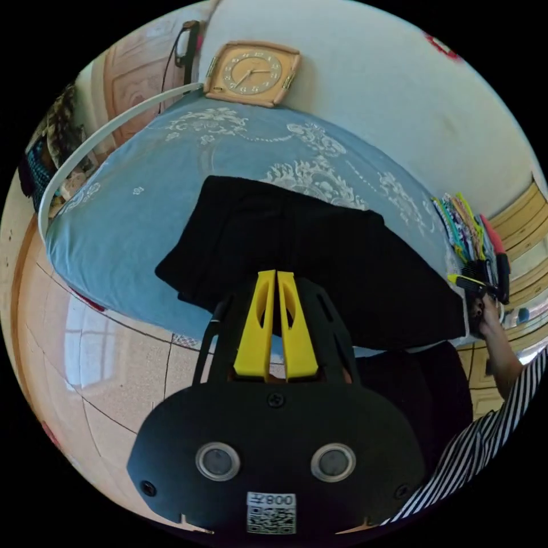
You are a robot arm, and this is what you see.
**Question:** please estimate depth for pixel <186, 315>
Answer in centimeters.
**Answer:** 22.1 cm

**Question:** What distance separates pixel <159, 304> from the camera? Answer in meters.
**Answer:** 0.211 m

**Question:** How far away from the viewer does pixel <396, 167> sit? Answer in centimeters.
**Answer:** 69.9 cm

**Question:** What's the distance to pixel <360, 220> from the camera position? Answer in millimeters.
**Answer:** 358 mm

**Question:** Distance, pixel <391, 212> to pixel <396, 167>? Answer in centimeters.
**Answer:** 62.5 cm

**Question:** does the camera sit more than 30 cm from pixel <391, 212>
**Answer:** Yes

